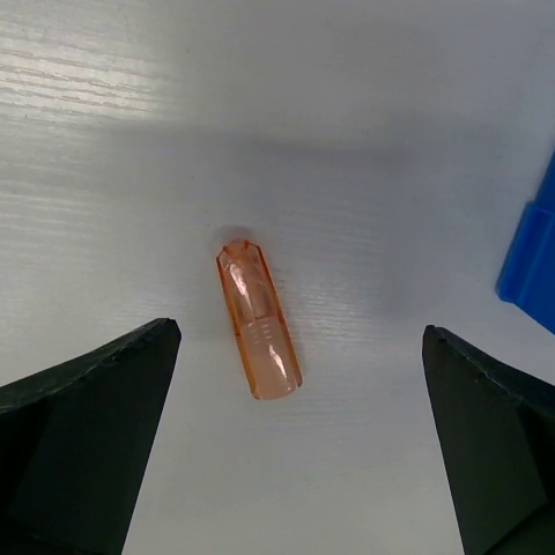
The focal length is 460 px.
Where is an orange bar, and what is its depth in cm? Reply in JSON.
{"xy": [259, 320], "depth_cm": 20.9}
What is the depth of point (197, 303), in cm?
21.0
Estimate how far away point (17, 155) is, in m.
0.17
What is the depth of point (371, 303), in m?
0.23
